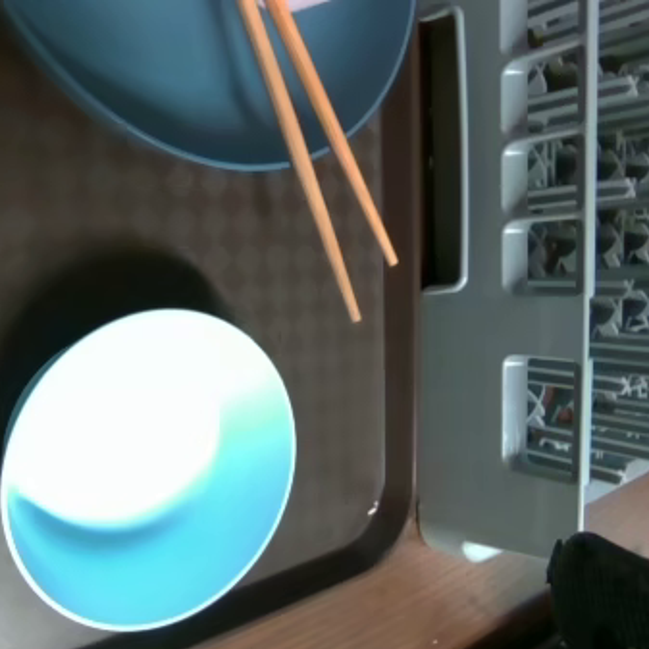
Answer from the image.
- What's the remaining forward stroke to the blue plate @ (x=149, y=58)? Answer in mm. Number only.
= 217
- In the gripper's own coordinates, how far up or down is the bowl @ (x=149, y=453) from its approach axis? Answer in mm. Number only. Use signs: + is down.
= 90
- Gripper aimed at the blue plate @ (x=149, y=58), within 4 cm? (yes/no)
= No
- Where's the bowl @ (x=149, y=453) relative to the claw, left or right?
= left
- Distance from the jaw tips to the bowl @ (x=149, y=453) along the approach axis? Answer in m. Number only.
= 0.155
